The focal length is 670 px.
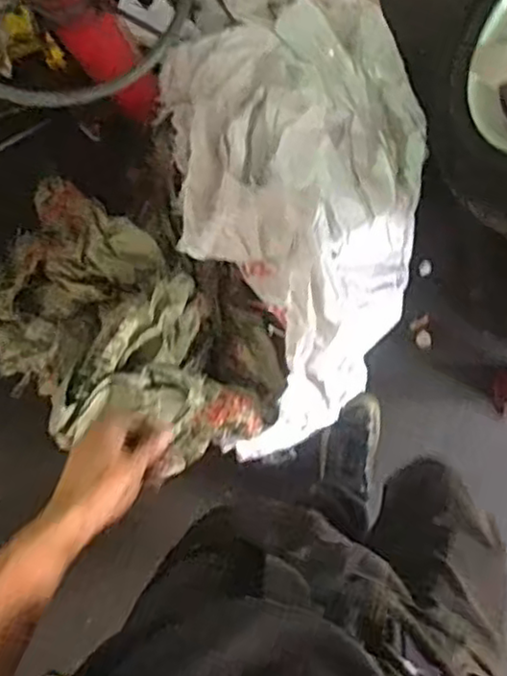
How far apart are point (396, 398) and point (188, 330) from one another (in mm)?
498

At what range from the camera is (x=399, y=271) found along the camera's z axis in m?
1.32

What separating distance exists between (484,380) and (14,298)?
95.4 centimetres

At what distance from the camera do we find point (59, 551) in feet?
1.79

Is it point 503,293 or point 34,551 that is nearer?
point 34,551

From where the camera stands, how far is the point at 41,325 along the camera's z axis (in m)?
1.34

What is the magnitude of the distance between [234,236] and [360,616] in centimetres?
81.6

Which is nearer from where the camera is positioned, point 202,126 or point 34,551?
point 34,551

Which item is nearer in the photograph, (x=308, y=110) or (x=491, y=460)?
(x=308, y=110)

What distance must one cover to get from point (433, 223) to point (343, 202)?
0.28m

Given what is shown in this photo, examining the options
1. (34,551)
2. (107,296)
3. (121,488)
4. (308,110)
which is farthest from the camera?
(107,296)

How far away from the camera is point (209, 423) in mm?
1248

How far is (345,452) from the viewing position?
133.2cm

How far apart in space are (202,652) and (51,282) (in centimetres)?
102.5

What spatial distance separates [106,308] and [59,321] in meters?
0.09

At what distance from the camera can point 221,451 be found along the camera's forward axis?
1.32m

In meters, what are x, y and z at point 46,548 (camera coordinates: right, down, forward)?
(-0.142, 0.141, 0.536)

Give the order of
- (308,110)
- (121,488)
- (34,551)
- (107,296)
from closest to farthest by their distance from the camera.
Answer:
(34,551)
(121,488)
(308,110)
(107,296)

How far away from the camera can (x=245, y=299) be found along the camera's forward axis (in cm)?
137.7

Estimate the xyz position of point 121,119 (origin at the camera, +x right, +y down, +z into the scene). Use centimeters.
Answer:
(-27.5, -46.1, 138.7)

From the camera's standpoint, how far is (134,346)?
1.23 meters

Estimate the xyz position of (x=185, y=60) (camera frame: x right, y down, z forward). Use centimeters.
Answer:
(-13.9, -56.4, 130.8)

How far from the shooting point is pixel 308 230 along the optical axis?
1150 mm
